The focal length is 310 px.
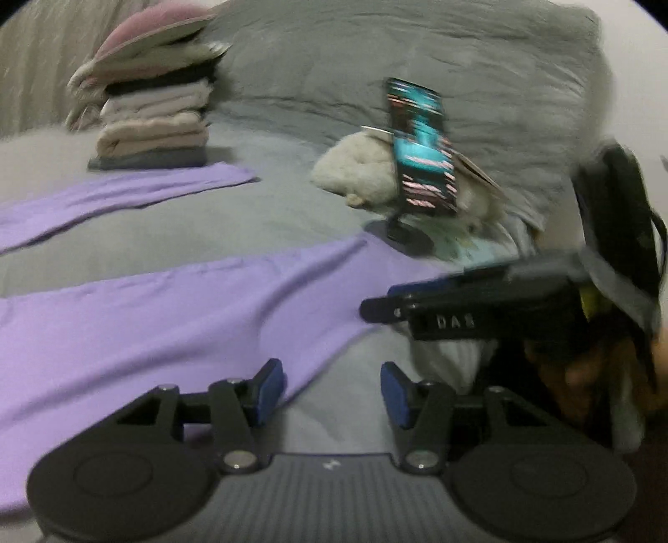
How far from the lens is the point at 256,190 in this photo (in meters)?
0.38

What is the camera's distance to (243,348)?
0.513 ft

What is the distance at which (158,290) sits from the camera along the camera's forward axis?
0.574ft

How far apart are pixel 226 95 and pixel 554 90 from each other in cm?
100.0

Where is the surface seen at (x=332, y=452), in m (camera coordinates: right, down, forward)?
(0.001, 0.067, 0.120)

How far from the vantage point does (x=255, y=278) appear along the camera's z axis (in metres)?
0.21

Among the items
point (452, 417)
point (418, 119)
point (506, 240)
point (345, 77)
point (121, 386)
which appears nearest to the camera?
point (452, 417)

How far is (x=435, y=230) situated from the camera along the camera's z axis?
0.39 metres

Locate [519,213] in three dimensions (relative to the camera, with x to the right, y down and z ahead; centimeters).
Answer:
(34.9, -15.0, 49.2)

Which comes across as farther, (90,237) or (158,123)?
(158,123)

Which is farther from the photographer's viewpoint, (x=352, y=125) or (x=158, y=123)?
(x=352, y=125)

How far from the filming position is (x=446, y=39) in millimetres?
500

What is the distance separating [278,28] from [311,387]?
3.684ft

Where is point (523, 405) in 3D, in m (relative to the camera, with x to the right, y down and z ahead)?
(0.057, 0.033, 0.076)

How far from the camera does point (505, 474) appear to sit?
4.9 centimetres

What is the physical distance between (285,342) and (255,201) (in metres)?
0.23

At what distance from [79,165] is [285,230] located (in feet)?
1.37

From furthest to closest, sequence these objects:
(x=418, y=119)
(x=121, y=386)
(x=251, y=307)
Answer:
(x=418, y=119), (x=251, y=307), (x=121, y=386)

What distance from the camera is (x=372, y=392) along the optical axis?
15.4 centimetres

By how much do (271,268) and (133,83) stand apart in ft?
1.33

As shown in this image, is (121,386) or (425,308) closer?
(121,386)

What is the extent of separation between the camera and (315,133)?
2.321 ft

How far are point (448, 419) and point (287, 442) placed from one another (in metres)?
0.07
